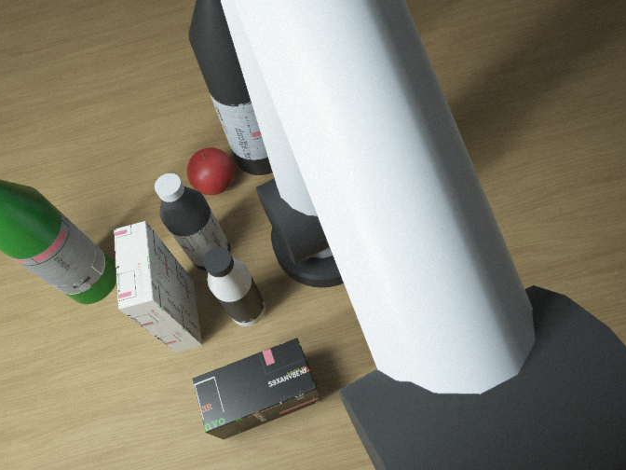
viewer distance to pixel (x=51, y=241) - 21 inches
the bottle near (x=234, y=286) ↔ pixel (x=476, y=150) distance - 16 inches
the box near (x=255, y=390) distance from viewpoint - 21 inches
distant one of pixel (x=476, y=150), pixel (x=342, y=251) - Pixel (x=476, y=150)
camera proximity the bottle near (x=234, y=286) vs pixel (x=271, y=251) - The bottle near (x=234, y=286)
